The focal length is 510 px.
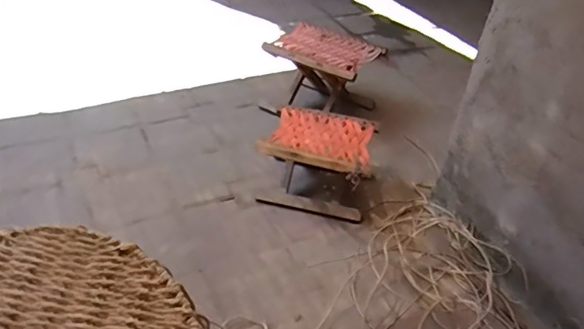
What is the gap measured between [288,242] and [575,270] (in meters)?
0.633

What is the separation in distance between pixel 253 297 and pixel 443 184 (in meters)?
0.575

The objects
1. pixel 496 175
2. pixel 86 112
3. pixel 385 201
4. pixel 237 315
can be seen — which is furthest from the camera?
pixel 86 112

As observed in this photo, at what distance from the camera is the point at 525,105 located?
105.9 centimetres

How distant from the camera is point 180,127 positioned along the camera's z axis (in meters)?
1.616

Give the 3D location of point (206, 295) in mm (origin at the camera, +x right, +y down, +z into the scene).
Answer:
(-181, 278, 1080)

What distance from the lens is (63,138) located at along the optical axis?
5.075 ft

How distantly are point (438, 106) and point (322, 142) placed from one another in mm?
772

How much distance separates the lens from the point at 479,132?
3.875 ft

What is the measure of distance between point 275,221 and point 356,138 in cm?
30.2

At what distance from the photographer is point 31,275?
426mm

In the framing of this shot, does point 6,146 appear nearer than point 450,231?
No

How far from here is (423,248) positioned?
4.362 ft

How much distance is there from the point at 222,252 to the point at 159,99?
727 millimetres

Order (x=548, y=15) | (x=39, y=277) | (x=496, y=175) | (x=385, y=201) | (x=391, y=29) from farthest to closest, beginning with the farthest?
(x=391, y=29), (x=385, y=201), (x=496, y=175), (x=548, y=15), (x=39, y=277)

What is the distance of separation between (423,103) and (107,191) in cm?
116.5

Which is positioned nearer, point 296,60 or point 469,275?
point 469,275

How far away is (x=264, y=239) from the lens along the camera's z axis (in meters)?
1.270

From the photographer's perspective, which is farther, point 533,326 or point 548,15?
point 533,326

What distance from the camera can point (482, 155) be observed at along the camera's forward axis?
1188 mm

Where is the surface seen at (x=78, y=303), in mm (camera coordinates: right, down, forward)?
(-175, 114, 417)

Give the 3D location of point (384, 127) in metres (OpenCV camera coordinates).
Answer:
(0.317, -0.128, 1.745)

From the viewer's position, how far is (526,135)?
3.517ft
